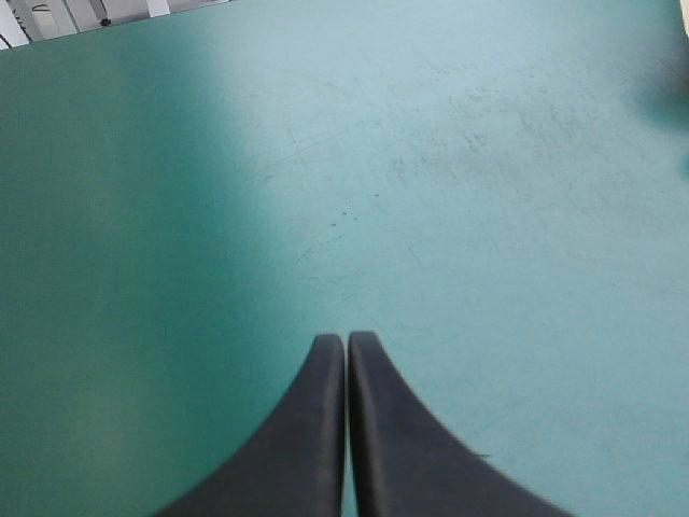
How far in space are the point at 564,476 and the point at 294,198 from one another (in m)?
0.24

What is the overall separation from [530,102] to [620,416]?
0.886 feet

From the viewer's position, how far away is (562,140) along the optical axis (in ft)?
1.34

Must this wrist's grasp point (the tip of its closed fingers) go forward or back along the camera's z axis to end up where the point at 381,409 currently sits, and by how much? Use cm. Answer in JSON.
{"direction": "back", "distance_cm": 3.6}

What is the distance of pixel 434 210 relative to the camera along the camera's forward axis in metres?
0.37

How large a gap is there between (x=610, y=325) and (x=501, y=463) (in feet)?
0.34

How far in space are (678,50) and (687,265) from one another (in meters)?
0.26

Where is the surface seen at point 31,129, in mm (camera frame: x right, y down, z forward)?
(-284, -94, 496)

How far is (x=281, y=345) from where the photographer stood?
31.0cm

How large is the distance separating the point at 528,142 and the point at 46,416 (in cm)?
36.9

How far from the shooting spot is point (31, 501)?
0.868 ft

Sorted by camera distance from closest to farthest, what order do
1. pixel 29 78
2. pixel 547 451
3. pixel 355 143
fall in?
pixel 547 451 → pixel 355 143 → pixel 29 78

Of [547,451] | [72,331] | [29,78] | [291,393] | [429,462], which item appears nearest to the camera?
[429,462]

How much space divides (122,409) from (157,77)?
0.36 meters

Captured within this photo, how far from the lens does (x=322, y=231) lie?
1.213 feet

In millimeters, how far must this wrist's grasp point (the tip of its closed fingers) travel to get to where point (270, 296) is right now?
221

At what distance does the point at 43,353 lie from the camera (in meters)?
0.32

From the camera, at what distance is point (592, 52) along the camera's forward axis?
0.49 m

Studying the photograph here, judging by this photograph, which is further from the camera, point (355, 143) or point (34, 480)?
point (355, 143)

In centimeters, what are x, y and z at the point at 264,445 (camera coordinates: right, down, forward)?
(-1.1, 3.0, 7.5)

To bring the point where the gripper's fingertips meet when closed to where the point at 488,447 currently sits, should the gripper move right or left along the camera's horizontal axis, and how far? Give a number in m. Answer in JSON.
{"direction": "right", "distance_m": 0.070}

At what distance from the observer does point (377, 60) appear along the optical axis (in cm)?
51.6

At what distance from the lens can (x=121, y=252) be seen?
0.38m

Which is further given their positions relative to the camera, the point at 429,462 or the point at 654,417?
the point at 654,417

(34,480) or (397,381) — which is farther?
(34,480)

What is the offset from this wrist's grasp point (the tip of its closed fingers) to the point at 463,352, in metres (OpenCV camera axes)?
(0.067, 0.035, 0.175)

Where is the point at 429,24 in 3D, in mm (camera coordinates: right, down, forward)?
(92, -216, 556)
